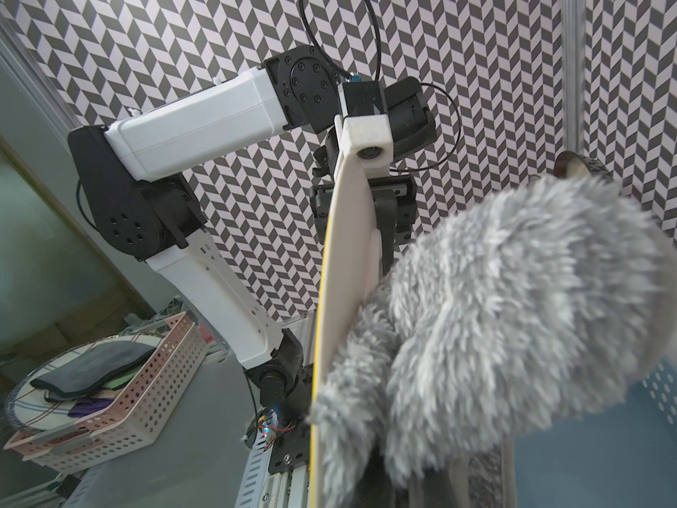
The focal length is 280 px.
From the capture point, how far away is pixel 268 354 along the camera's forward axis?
425mm

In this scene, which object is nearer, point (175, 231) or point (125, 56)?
point (175, 231)

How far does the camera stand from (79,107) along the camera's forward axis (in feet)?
2.029

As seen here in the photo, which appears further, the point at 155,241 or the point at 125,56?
the point at 125,56

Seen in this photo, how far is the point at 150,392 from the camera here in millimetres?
628

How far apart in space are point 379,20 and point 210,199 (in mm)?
488

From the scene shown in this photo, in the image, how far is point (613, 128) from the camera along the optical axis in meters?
0.512

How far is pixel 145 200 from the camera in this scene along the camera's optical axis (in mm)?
332

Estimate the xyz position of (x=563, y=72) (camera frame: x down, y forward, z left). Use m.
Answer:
(-0.367, 0.561, -0.486)

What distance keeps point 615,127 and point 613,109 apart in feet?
0.109

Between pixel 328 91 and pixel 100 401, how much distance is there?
2.540 feet

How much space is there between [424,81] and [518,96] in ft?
0.716

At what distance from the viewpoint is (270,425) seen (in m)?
0.498

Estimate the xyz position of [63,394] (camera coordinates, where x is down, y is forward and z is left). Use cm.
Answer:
(27.9, 68.2, 57.7)

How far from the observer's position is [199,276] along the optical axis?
37.5 centimetres

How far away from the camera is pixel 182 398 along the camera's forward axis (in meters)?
0.682

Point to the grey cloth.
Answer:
(507,316)

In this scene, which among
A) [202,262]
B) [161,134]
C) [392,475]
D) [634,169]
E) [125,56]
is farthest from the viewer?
[125,56]
